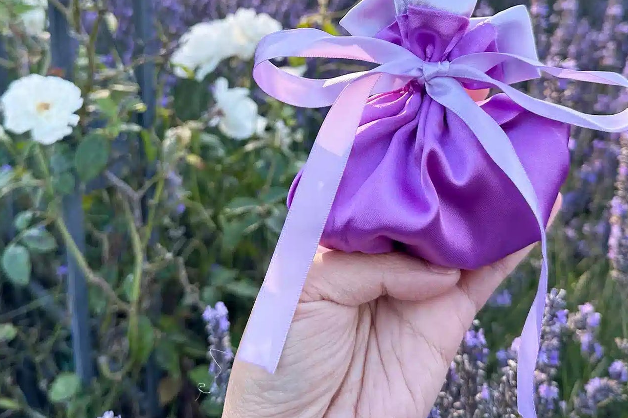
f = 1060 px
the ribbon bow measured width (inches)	6
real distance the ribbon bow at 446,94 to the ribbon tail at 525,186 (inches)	2
